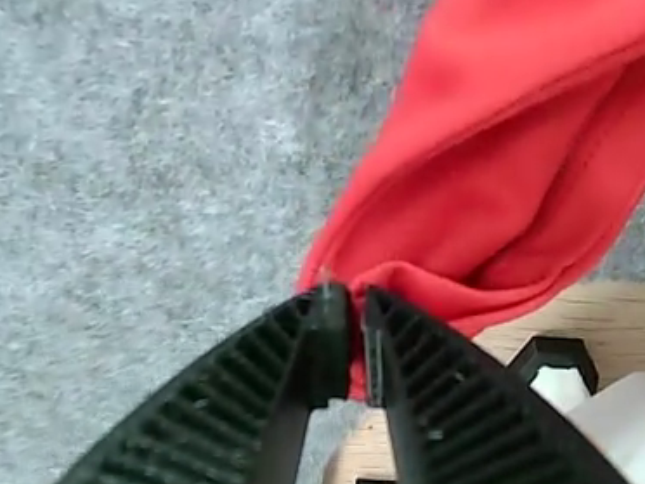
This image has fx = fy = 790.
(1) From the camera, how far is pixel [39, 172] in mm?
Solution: Estimated at 188 millimeters.
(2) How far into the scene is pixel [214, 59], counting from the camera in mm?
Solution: Somewhere near 170 millimeters.
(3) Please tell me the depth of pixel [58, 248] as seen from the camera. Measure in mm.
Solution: Depth: 198 millimeters.
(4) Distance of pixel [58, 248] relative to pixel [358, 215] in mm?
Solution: Close to 89 millimeters.
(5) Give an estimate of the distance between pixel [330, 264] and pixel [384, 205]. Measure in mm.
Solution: About 15 millimeters apart.
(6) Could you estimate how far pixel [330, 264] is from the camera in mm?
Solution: Roughly 148 millimeters from the viewpoint.
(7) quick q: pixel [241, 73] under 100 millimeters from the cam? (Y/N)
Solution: N
